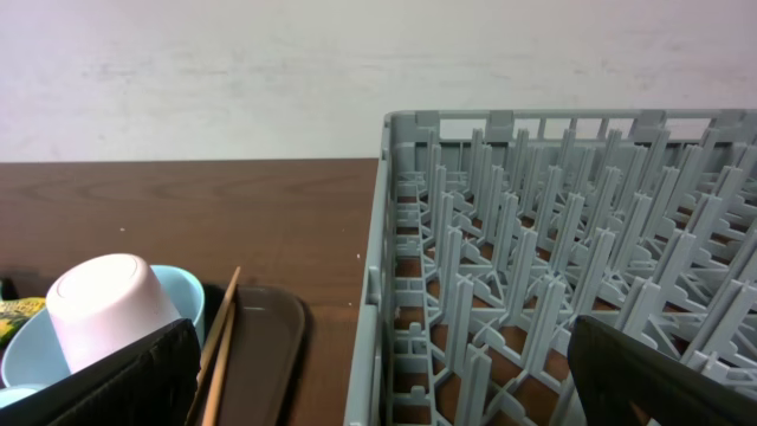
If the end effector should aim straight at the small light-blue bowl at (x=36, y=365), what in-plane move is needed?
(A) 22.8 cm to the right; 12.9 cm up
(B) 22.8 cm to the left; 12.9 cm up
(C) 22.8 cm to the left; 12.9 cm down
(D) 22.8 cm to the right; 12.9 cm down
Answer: C
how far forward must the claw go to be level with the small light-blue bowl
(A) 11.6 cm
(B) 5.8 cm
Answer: A
